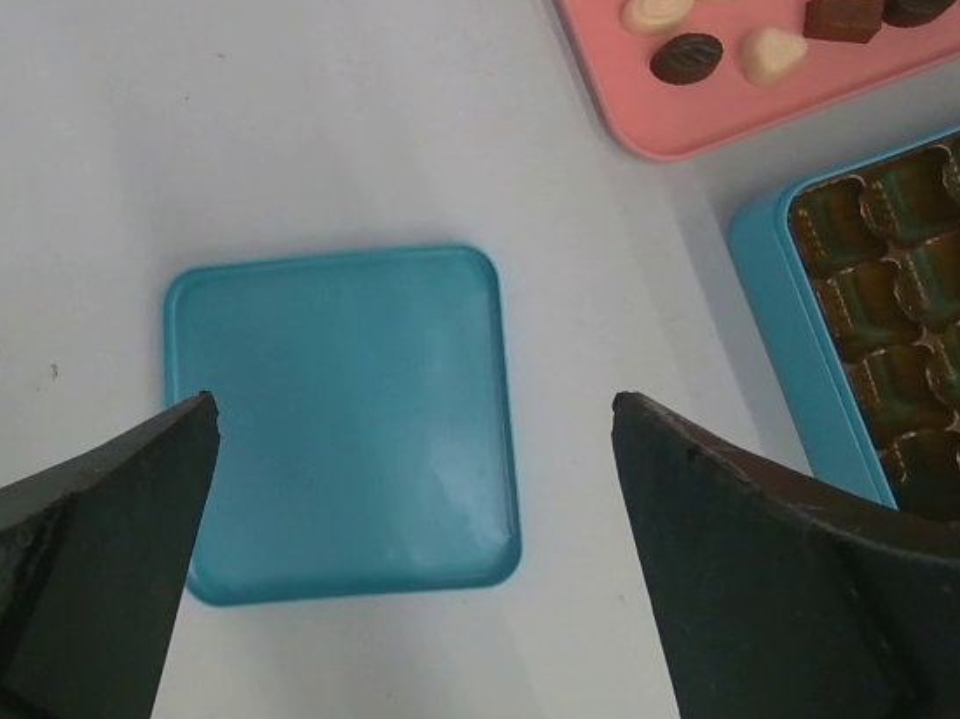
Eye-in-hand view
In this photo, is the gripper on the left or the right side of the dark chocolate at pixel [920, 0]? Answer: left
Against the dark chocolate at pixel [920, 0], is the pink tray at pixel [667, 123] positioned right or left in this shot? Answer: left
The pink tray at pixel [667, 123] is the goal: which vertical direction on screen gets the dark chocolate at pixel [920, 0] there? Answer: down
